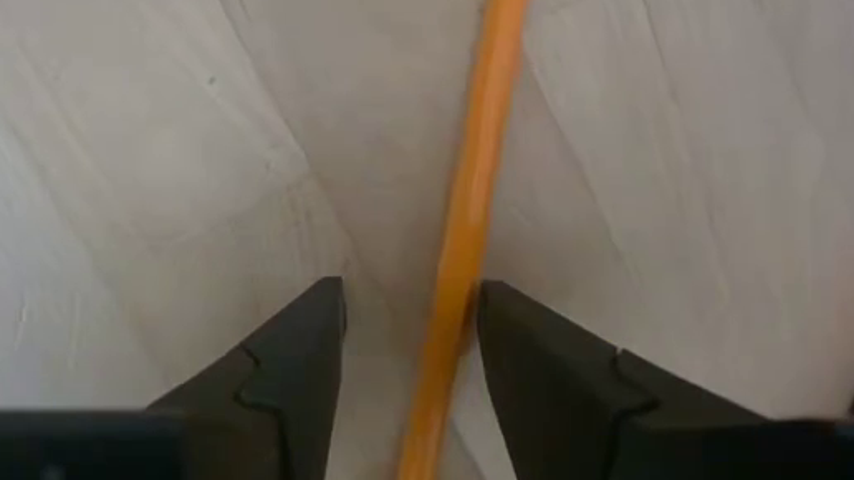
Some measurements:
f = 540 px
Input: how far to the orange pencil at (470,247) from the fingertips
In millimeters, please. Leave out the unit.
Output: 21
